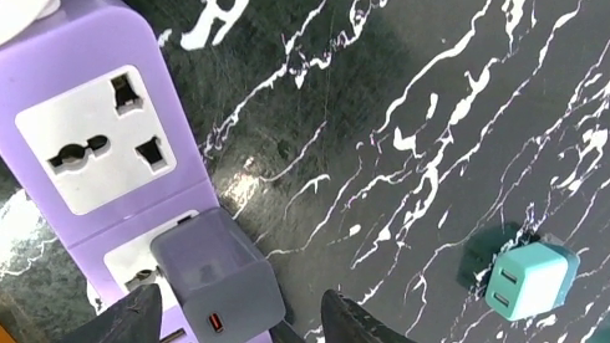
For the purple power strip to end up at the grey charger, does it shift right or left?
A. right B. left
A

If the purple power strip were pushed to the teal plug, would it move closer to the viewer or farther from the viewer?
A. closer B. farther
B

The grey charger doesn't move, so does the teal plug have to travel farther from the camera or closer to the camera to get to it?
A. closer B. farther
A

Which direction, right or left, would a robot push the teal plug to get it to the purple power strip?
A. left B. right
A

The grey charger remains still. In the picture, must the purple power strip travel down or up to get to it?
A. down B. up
A

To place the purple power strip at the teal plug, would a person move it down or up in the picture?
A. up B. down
B

